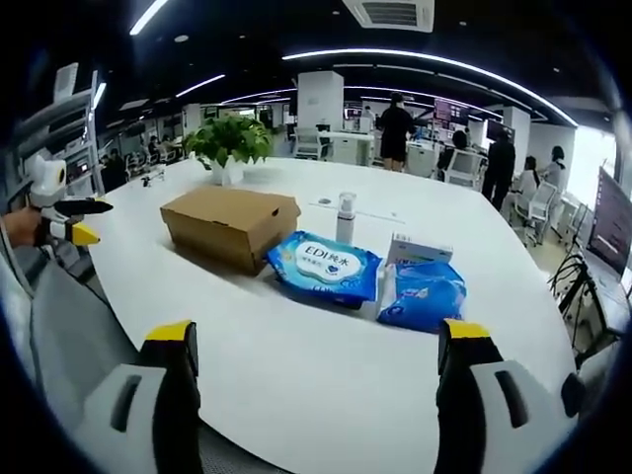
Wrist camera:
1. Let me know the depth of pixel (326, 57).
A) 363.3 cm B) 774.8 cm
A) 363.3 cm
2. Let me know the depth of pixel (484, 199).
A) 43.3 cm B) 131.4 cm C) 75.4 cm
C) 75.4 cm
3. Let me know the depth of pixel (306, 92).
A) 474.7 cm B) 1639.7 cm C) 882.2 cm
A) 474.7 cm
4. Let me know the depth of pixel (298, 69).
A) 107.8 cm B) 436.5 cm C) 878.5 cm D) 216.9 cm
B) 436.5 cm
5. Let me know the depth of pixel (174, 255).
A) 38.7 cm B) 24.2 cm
A) 38.7 cm
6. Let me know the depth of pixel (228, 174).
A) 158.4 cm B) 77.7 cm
B) 77.7 cm
